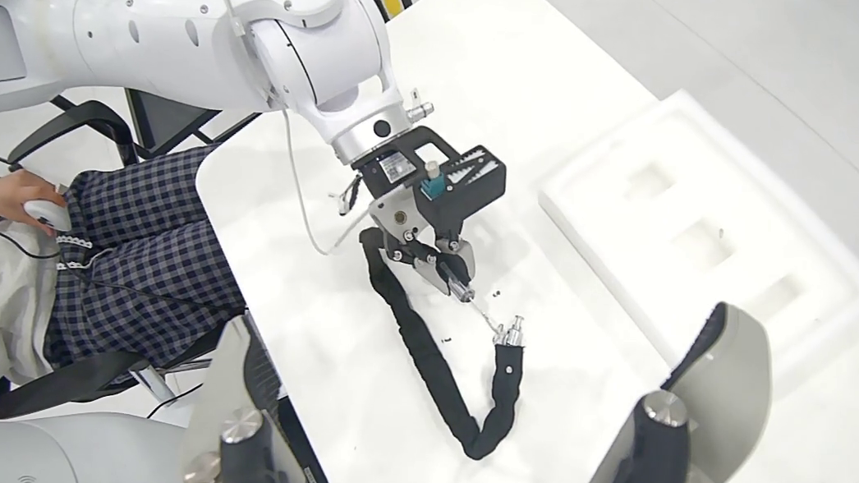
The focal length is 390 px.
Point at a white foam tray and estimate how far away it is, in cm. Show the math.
Pixel: (673, 212)
Opposite edges: (601, 139), (814, 365)
Size in pixels = sqrt((814 - 601)**2 + (365 - 139)**2) = 311 px
Physical size ~ 33.7 cm
Distance = focal length * physical size / size in pixels = 390 * 33.7 / 311 = 42.3 cm
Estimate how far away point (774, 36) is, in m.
1.146
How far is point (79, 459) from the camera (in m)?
0.320
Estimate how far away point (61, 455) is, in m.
0.309
